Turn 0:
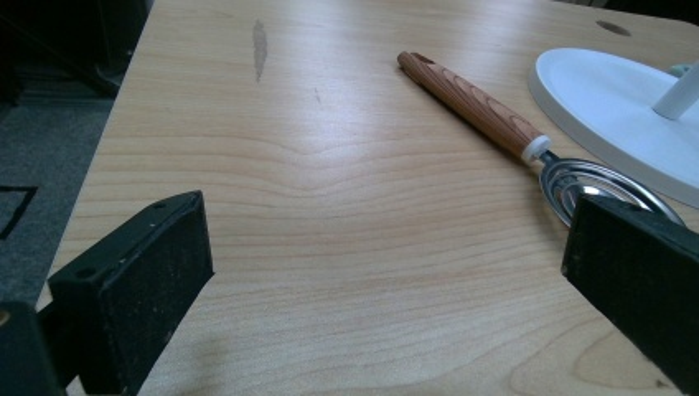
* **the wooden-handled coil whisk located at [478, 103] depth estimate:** 22 centimeters
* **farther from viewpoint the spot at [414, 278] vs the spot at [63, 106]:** the spot at [63, 106]
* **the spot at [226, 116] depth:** 19 centimeters
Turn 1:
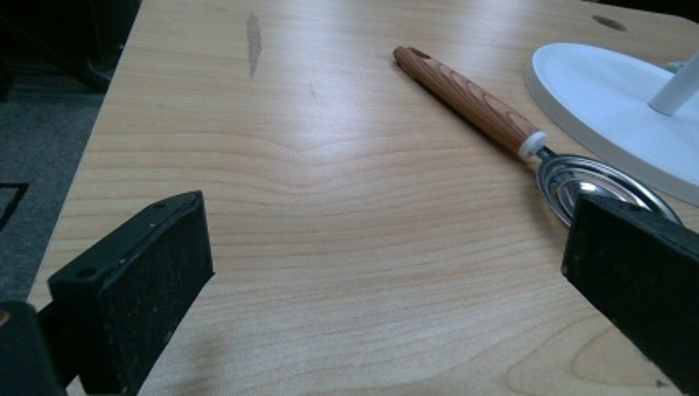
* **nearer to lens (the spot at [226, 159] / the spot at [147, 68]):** the spot at [226, 159]
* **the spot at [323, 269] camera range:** 13 centimeters
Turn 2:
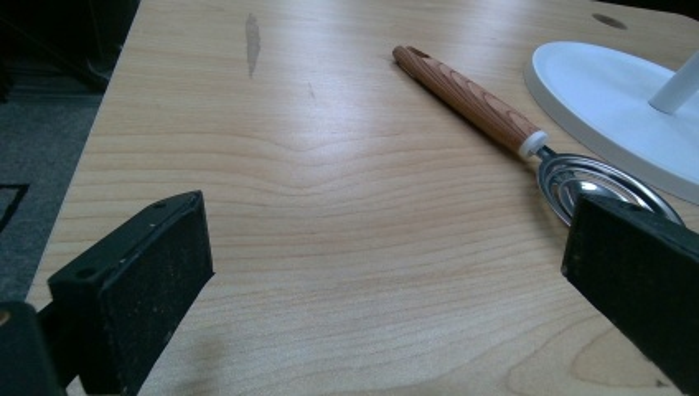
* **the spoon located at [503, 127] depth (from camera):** 20 centimeters
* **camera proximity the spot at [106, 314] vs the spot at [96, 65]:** the spot at [106, 314]
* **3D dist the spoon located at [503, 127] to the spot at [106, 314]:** 20 centimeters
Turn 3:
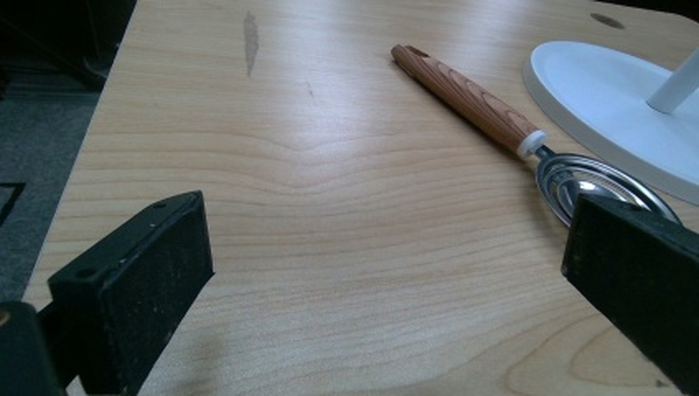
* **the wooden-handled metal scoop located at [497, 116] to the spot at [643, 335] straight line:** 15 centimeters
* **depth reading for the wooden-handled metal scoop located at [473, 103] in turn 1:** 21 centimeters
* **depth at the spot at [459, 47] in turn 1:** 31 centimeters
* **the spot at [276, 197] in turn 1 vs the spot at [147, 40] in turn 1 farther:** the spot at [147, 40] in turn 1
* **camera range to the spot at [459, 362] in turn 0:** 12 centimeters
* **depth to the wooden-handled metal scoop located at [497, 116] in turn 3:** 20 centimeters
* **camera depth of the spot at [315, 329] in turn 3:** 12 centimeters
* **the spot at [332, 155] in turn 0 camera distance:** 18 centimeters
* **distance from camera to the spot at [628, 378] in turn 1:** 13 centimeters
